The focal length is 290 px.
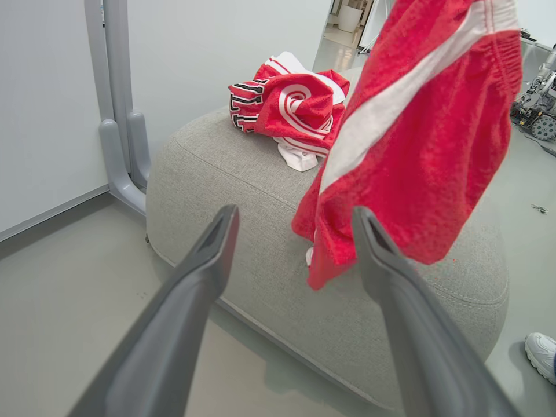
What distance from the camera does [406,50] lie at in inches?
6.82

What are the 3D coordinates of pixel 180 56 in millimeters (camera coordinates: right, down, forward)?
(-232, -365, 665)

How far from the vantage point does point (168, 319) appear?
0.215ft

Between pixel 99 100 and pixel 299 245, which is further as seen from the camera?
pixel 99 100

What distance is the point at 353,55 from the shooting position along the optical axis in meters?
3.506

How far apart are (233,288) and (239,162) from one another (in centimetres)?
19.1

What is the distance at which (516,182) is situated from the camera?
4.786 ft

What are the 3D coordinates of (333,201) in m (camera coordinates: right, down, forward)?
(0.043, -0.005, 0.214)

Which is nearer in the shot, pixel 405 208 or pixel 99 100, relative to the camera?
pixel 405 208

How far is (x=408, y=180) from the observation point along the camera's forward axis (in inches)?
7.84

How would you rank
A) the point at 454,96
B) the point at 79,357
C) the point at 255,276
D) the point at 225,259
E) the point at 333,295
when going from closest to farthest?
the point at 225,259, the point at 454,96, the point at 333,295, the point at 255,276, the point at 79,357

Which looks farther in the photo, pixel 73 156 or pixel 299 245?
pixel 73 156

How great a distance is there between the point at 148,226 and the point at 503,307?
532 millimetres

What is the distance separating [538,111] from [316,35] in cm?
240.8

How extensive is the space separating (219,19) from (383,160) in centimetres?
71.6

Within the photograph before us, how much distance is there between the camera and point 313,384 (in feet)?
1.667

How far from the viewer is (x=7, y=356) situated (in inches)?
17.07

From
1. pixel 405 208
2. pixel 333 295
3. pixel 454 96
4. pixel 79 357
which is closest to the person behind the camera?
pixel 454 96

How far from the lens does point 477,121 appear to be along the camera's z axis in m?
0.169

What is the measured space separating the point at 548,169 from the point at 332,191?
2376 mm

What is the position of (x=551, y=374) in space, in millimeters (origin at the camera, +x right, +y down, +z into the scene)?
(607, 371, 582)

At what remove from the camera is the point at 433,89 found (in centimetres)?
17.5
